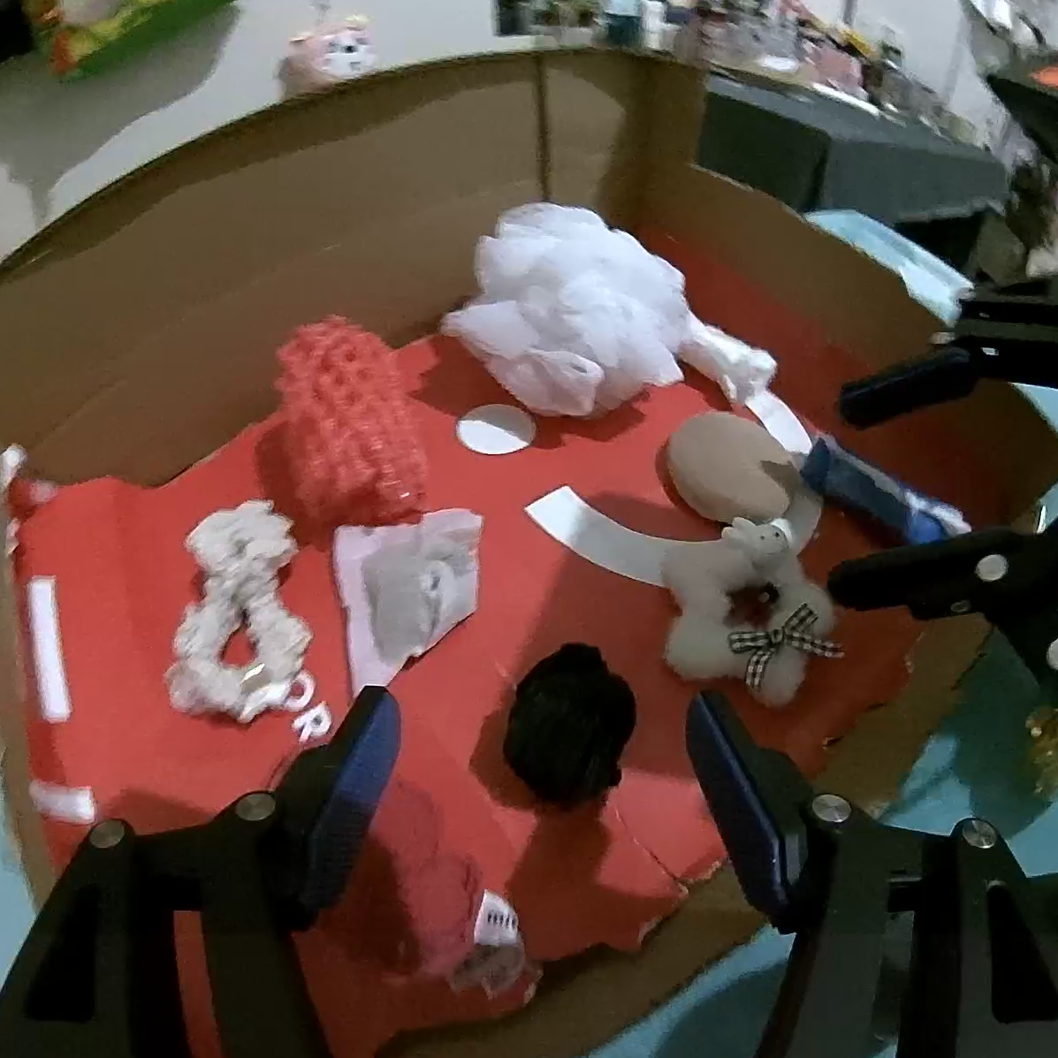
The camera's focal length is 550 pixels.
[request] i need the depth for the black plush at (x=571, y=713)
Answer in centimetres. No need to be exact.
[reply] 13 centimetres
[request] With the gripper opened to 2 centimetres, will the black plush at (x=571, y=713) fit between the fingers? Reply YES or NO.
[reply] NO
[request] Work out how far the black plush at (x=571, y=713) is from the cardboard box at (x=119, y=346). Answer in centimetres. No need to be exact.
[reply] 21 centimetres
